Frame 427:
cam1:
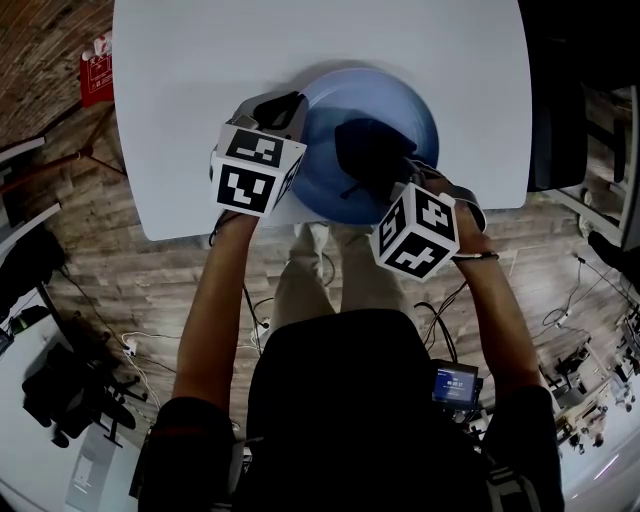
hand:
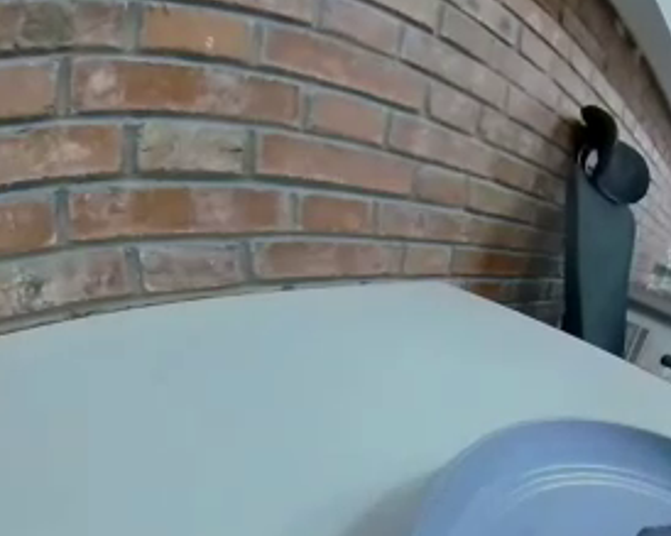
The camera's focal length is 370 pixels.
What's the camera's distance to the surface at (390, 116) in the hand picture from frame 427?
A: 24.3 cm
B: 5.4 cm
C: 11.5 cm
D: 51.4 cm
D: 51.4 cm
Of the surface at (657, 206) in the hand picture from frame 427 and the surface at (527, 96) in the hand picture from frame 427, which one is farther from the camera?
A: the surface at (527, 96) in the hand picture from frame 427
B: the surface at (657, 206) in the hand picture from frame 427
B: the surface at (657, 206) in the hand picture from frame 427
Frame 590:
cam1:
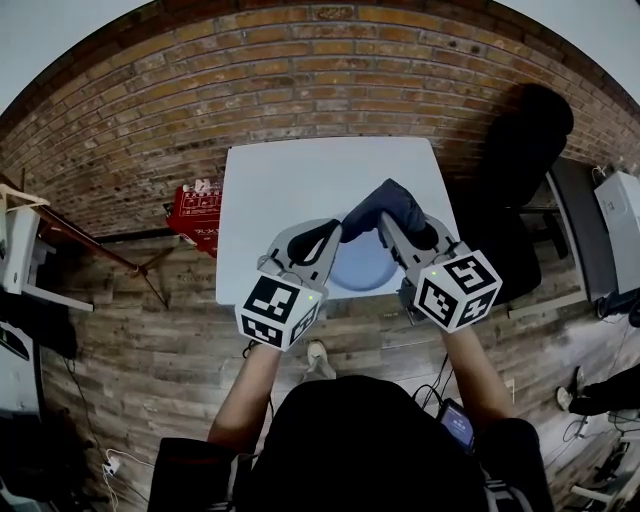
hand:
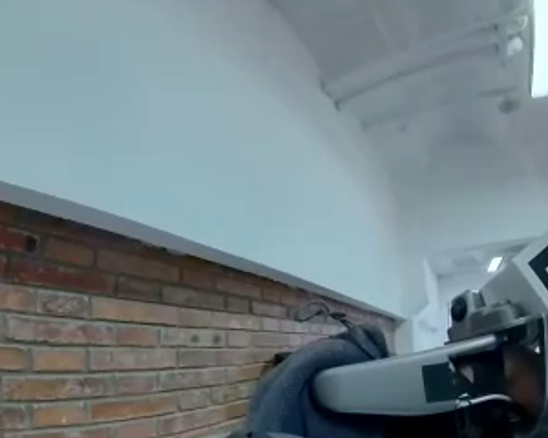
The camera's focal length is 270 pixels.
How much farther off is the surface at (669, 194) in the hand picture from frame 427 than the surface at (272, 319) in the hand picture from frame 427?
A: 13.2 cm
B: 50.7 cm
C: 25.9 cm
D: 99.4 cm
D: 99.4 cm
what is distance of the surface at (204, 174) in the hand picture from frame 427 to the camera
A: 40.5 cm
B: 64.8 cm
A: 40.5 cm
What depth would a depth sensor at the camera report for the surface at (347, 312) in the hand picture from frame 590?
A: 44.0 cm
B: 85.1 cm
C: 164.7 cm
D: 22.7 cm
C: 164.7 cm
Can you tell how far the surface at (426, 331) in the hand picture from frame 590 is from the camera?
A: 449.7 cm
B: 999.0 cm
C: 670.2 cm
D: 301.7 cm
D: 301.7 cm
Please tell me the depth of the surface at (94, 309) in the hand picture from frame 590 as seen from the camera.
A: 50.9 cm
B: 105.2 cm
A: 50.9 cm
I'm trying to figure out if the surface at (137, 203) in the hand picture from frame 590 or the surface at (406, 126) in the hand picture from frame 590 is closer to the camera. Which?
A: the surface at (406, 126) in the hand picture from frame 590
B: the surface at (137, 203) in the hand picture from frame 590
B: the surface at (137, 203) in the hand picture from frame 590
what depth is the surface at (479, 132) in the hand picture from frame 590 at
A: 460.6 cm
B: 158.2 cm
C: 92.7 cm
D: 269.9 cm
D: 269.9 cm
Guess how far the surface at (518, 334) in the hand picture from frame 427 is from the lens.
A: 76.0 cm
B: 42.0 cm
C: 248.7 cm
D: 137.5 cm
B: 42.0 cm
